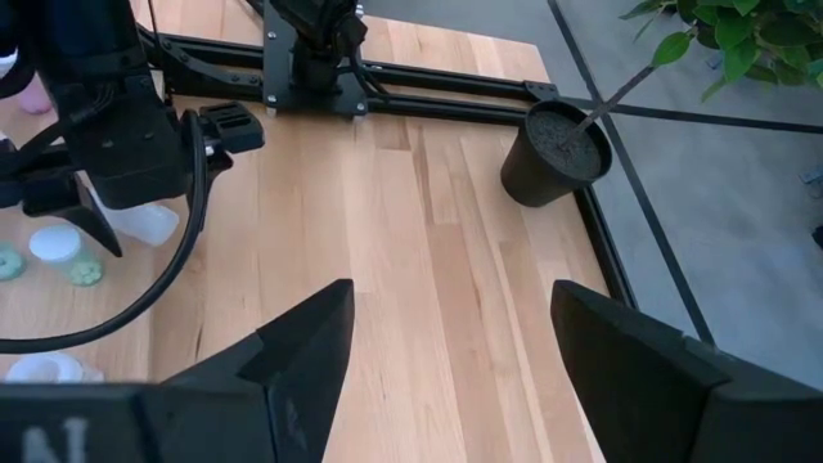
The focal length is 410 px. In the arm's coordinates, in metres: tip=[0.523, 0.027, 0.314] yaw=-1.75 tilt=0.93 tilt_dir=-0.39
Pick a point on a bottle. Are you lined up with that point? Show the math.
Bottle: pixel (55, 243)
Going straight down, the gripper lands at: (329, 424)
Error right in the picture: about -0.208 m
Error up in the picture: about 0.092 m
Picture right, in the arm's axes = (cos(yaw), sin(yaw)) = (cos(-1.75), sin(-1.75)) = (-0.178, -0.984)
Picture up, in the arm's axes = (-sin(yaw), cos(yaw)) = (0.984, -0.178)
Move = error right * picture right + error up * picture up = -0.208 * (-0.178, -0.984) + 0.092 * (0.984, -0.178) = (0.128, 0.188) m
New position = tip + move = (0.523, 0.027) + (0.128, 0.188) = (0.651, 0.215) m
Length of the move = sqrt(0.128^2 + 0.188^2) = 0.227 m
Lined up (within 0.02 m)? 0.227 >= 0.02, so no
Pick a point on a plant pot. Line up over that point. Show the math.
Plant pot: pixel (535, 175)
Going straight down, the gripper lands at: (329, 424)
Error right in the picture: about 0.213 m
Error up in the picture: about 0.281 m
Picture right, in the arm's axes = (cos(yaw), sin(yaw)) = (cos(-1.75), sin(-1.75)) = (-0.178, -0.984)
Picture up, in the arm's axes = (-sin(yaw), cos(yaw)) = (0.984, -0.178)
Move = error right * picture right + error up * picture up = 0.213 * (-0.178, -0.984) + 0.281 * (0.984, -0.178) = (0.239, -0.260) m
New position = tip + move = (0.523, 0.027) + (0.239, -0.260) = (0.762, -0.233) m
Length of the move = sqrt(0.239^2 + (-0.260)^2) = 0.353 m
Already lined up (within 0.02 m)? 0.353 >= 0.02, so no
